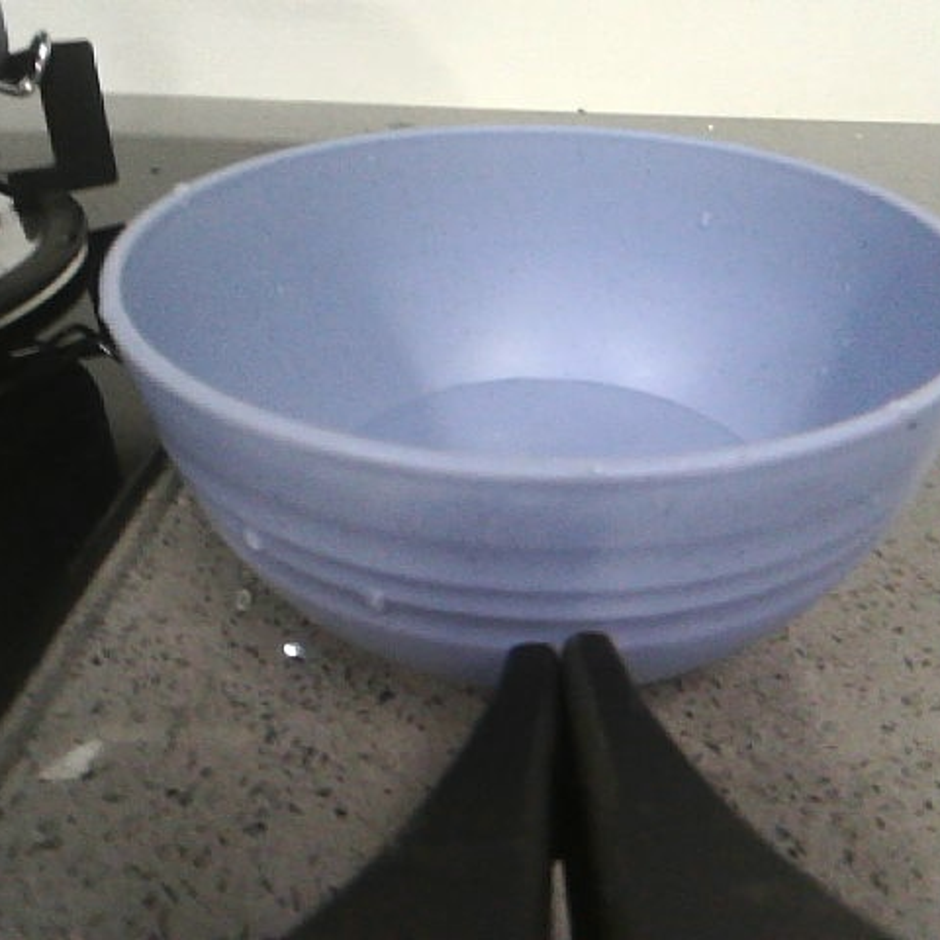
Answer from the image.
Which way is the bowl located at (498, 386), left or right of the gripper jaws? Answer: left
